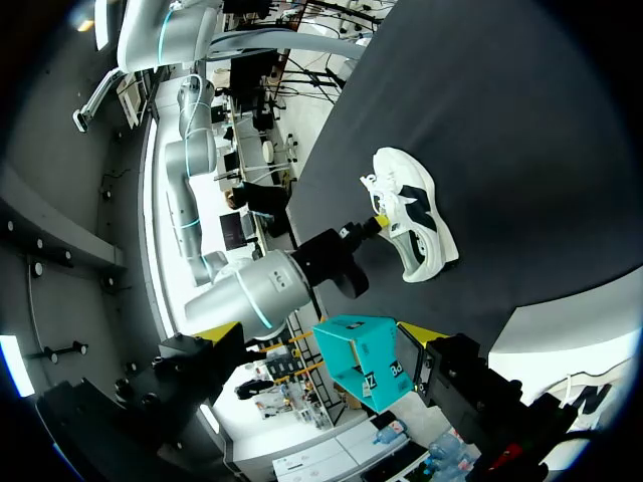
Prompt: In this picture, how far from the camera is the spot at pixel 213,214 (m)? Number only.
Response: 3.301

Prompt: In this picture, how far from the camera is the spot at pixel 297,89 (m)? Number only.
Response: 2.266

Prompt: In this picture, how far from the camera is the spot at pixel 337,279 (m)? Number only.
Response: 0.340

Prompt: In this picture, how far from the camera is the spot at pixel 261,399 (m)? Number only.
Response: 2.776

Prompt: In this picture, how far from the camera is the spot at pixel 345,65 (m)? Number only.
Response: 1.283

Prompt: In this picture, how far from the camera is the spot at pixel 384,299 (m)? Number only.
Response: 0.624

